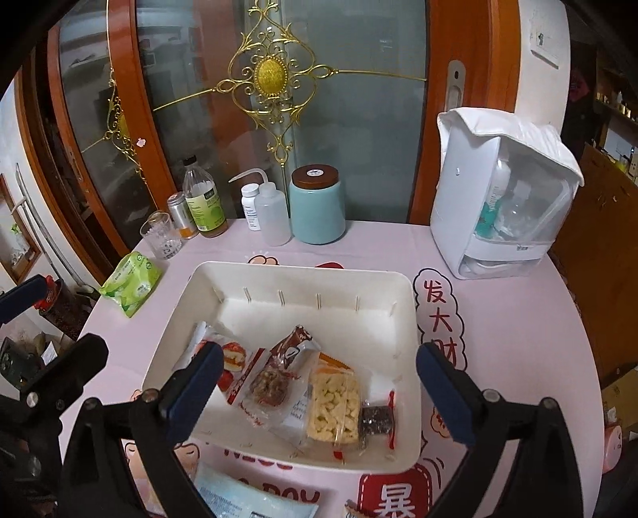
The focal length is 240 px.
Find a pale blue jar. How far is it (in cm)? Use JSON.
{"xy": [315, 193], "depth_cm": 40.2}
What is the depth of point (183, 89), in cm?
34.9
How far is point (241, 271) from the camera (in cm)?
34.6
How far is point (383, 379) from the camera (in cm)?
29.8
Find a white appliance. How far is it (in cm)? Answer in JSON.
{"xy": [510, 180], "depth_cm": 26.9}
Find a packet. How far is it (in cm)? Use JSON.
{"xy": [136, 275], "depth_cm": 40.6}
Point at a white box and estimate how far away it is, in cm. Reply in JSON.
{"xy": [359, 315], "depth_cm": 36.8}
